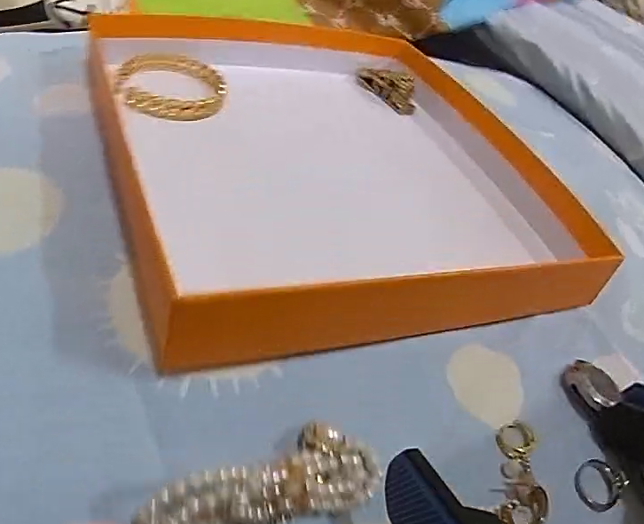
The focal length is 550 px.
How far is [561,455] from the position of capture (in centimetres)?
17.9

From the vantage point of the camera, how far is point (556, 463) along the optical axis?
0.176 meters

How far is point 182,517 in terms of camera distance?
121mm

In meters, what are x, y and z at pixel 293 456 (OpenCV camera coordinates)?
(-0.006, 0.051, 0.138)

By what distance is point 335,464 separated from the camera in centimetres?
14.1

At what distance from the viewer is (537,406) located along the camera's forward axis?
0.191 meters

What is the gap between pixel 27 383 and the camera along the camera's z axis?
0.442ft

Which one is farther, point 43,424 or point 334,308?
point 334,308

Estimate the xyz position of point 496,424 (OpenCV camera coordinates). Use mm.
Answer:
(63, 54, 179)

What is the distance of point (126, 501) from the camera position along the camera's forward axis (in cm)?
12.3

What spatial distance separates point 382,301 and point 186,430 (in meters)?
0.069

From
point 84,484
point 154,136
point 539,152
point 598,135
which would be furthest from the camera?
point 598,135

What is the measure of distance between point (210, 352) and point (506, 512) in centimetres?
10.6

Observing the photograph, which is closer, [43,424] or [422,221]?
[43,424]

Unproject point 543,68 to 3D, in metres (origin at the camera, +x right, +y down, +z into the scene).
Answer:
(0.220, -0.180, 0.470)

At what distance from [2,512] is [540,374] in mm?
192

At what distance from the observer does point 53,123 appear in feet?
0.729

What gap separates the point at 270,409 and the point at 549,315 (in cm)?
14.1

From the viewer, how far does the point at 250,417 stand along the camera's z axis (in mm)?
152

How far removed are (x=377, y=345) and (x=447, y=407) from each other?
0.106 ft

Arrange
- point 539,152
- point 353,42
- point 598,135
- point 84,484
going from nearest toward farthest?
1. point 84,484
2. point 353,42
3. point 539,152
4. point 598,135

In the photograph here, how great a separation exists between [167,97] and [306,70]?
0.341 feet

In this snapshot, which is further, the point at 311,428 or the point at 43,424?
the point at 311,428
